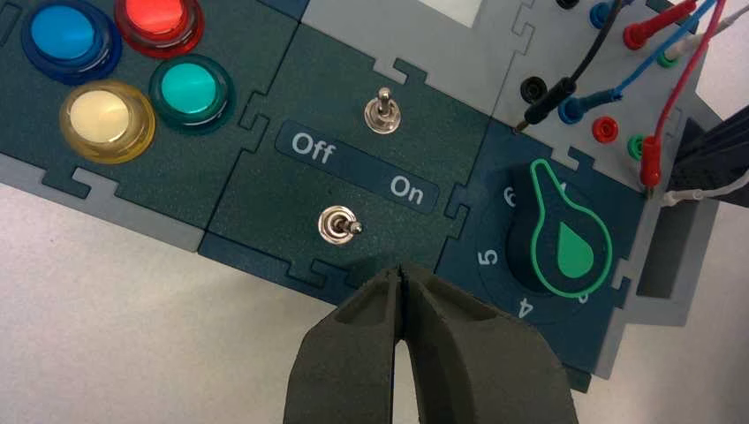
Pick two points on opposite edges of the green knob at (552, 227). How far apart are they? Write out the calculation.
Actual span ≈ 4.3 cm
Edge pixels: (512, 225), (609, 232)
Span in pixels = sqrt((609 - 512)^2 + (232 - 225)^2) = 97 px
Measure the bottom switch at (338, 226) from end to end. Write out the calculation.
Actual span ≈ 1.7 cm
Edge pixels: (326, 208), (348, 241)
Span in pixels = sqrt((348 - 326)^2 + (241 - 208)^2) = 40 px
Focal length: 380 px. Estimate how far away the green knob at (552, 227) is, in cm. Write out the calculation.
Distance from the camera = focal length * actual span / span in pixels = 380 * 4.3 / 97 = 16.8 cm
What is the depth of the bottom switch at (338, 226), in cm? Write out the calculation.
Distance from the camera = focal length * actual span / span in pixels = 380 * 1.7 / 40 = 16.1 cm
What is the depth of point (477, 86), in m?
0.19
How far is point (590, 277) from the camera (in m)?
0.17
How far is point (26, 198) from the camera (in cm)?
14.6
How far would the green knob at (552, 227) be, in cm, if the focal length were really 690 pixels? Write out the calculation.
Distance from the camera = focal length * actual span / span in pixels = 690 * 4.3 / 97 = 30.6 cm
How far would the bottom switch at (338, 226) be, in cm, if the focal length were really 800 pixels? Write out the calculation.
Distance from the camera = focal length * actual span / span in pixels = 800 * 1.7 / 40 = 34.0 cm
